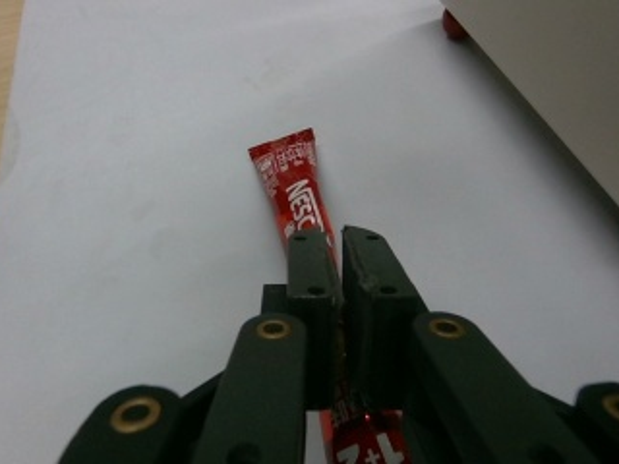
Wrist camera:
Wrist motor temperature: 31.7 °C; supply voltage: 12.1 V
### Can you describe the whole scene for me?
A dark gripper with brass-coloured rings at its joints reaches over a slim red packet lying on a white surface. A plain greyish panel cuts across the upper right corner, with a small dark red rounded object peeking out beside it. A strip of light wood-coloured surface shows at the upper left edge.

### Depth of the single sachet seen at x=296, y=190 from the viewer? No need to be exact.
142 millimetres

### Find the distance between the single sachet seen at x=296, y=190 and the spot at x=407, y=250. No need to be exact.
42 millimetres

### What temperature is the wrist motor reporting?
31.7 °C

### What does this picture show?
It shows a dark gripper positioned over a slim red packet on a white surface.

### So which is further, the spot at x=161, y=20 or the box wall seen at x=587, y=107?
the spot at x=161, y=20

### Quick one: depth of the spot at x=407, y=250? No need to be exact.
142 millimetres

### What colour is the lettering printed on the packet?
The lettering on the packet is white.

